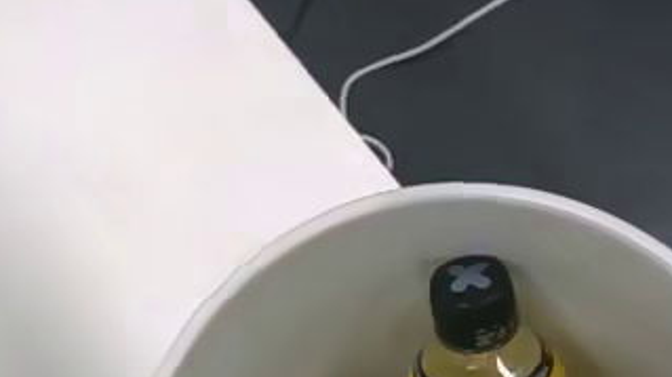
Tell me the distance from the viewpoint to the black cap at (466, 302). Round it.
about 29 cm

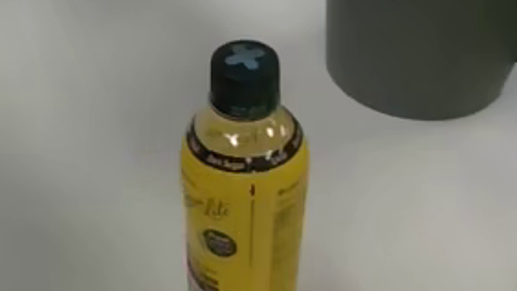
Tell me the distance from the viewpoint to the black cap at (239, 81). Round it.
about 30 cm

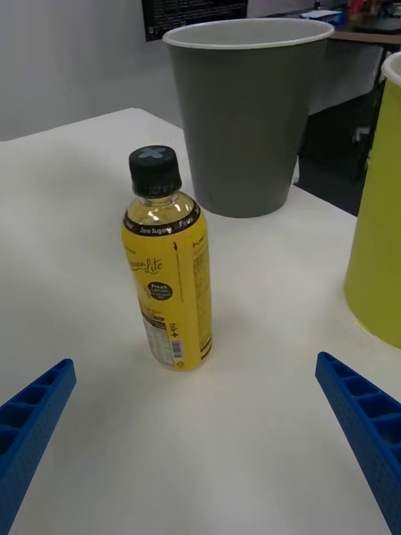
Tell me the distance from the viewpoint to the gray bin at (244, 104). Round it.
about 38 cm

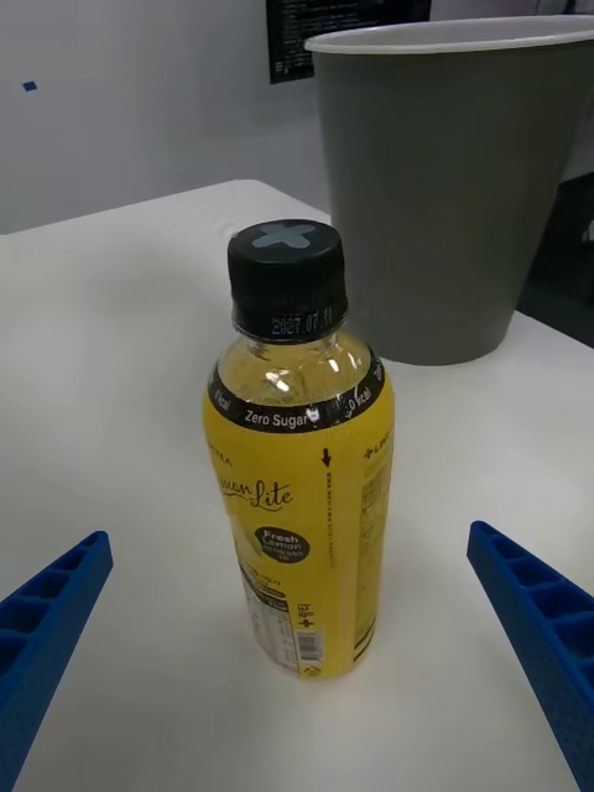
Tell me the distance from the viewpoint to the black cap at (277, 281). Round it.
about 12 cm

